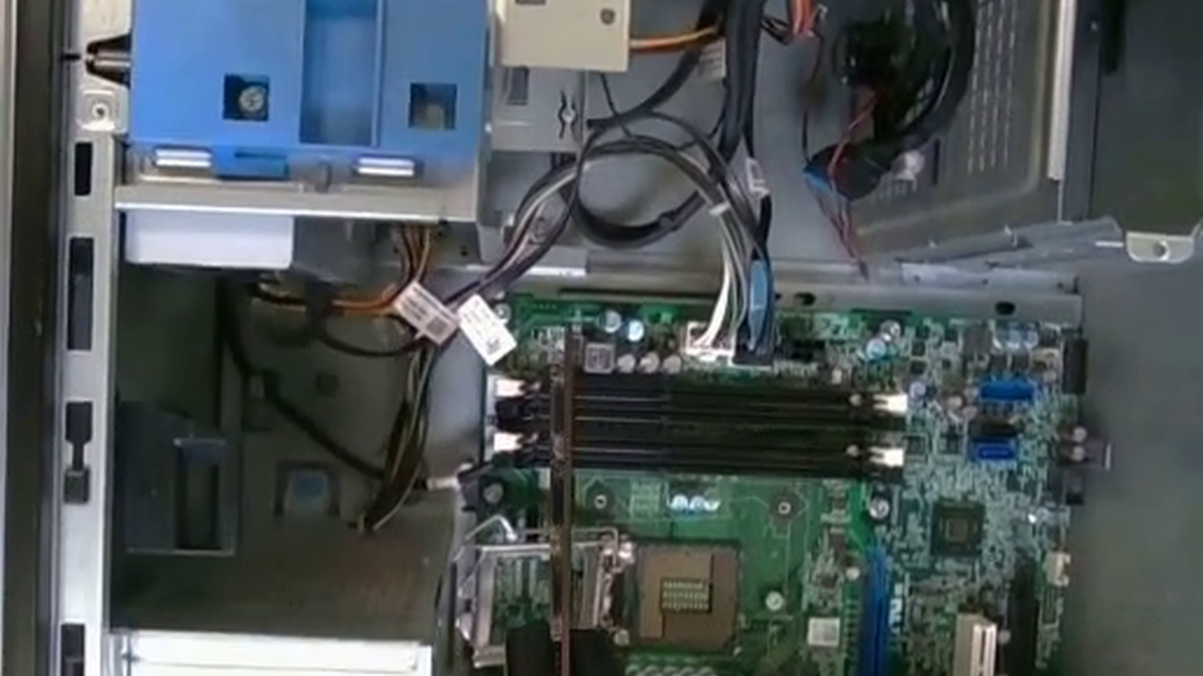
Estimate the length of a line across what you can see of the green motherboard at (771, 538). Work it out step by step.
True size: about 20.2 cm
Edge pixels: (574, 520), (1066, 566)
Size in pixels = sqrt((1066 - 574)^2 + (566 - 520)^2) = 494 px
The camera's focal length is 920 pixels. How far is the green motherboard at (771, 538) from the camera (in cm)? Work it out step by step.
Distance = focal length * true size / size in pixels = 920 * 20.2 / 494 = 37.6 cm
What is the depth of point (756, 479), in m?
0.37
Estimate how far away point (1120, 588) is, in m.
0.35
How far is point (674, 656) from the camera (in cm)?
37.6
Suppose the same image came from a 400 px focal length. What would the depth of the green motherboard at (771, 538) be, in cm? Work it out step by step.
Distance = focal length * true size / size in pixels = 400 * 20.2 / 494 = 16.4 cm
